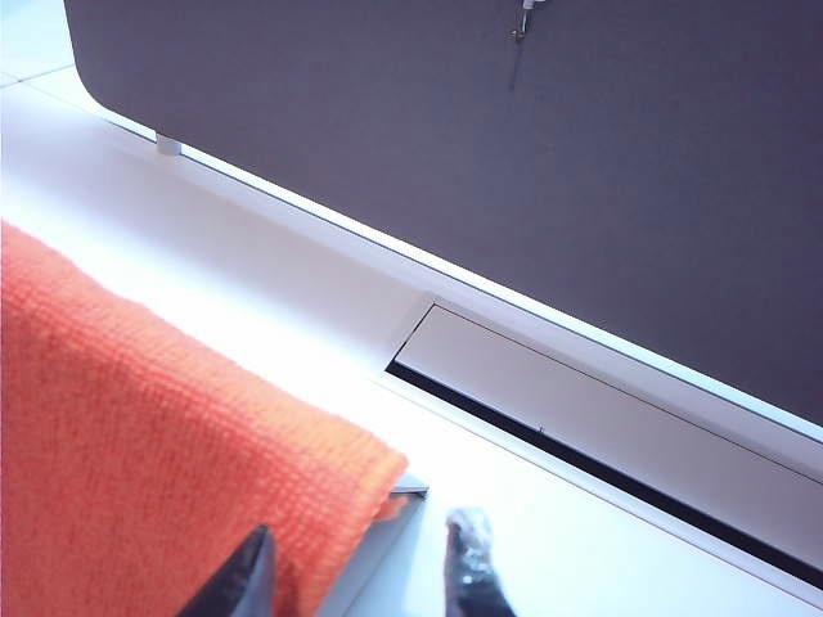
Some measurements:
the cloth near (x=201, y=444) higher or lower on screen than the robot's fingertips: higher
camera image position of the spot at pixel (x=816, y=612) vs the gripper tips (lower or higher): lower
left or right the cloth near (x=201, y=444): left
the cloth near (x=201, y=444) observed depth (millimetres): 116
